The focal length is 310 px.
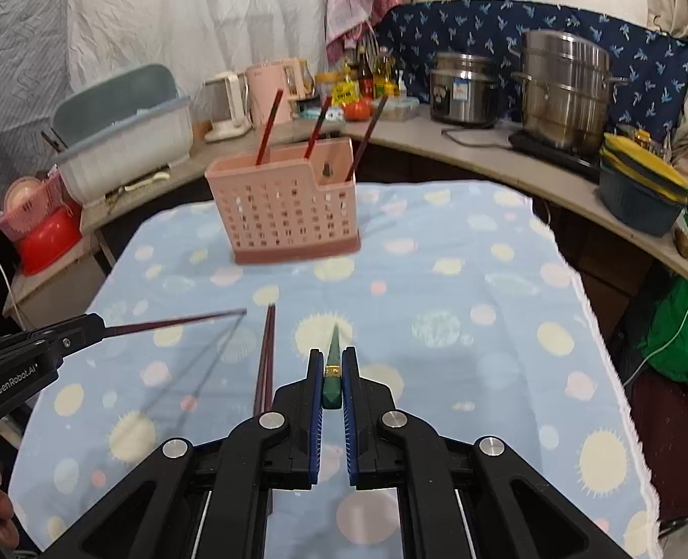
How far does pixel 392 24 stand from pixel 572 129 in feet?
3.397

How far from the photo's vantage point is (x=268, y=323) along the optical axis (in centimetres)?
35.3

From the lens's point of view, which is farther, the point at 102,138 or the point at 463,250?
the point at 102,138

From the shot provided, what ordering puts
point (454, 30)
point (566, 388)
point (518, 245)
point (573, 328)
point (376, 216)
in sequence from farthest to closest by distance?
1. point (454, 30)
2. point (376, 216)
3. point (518, 245)
4. point (573, 328)
5. point (566, 388)

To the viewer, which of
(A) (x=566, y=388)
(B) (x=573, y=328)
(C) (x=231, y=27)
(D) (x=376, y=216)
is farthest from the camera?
(C) (x=231, y=27)

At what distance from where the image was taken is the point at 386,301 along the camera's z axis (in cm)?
36.2

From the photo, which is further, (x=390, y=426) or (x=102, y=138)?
(x=102, y=138)

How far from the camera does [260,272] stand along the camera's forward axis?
0.426 metres

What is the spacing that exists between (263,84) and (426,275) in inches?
34.80

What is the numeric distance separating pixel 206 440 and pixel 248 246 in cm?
27.3

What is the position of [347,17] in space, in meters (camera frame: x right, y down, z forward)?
(0.028, -1.179, 1.044)

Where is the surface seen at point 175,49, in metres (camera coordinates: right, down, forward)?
(-0.557, -0.778, 0.724)

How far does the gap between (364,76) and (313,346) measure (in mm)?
1234

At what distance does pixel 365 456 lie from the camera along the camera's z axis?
0.065m

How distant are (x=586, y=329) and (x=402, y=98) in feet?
3.493

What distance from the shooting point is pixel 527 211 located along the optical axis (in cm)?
46.6

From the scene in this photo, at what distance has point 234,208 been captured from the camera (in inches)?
15.30

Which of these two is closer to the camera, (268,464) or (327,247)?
(268,464)

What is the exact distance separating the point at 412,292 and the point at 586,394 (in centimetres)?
23.5

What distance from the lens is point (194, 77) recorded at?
0.833 metres

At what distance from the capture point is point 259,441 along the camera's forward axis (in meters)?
0.065

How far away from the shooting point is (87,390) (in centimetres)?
28.0

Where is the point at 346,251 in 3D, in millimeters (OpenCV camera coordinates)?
(4, -39, 440)
